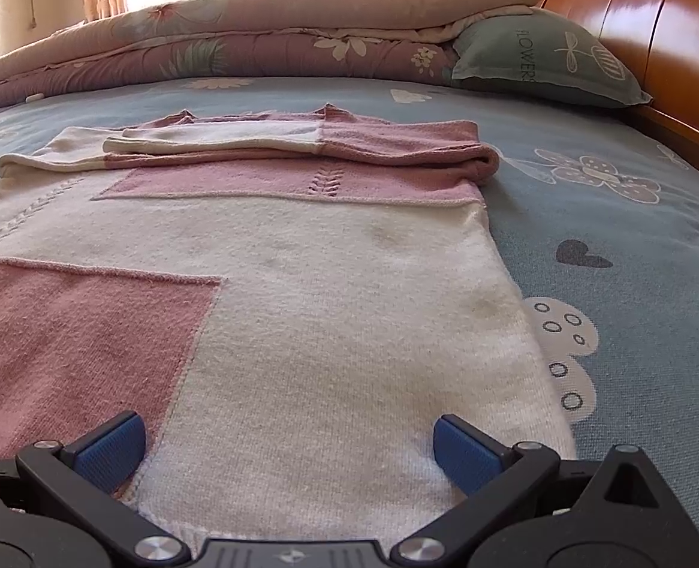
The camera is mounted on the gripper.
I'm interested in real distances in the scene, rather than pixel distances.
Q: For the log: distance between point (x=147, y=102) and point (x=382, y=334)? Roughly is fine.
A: approximately 0.68 m
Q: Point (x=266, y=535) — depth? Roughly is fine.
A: approximately 0.11 m
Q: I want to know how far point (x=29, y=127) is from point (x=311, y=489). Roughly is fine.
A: approximately 0.80 m
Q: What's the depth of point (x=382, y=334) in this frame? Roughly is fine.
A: approximately 0.19 m
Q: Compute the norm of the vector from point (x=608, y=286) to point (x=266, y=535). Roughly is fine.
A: approximately 0.23 m
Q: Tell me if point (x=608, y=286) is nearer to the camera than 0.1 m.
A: no
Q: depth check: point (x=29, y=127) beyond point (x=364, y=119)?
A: yes
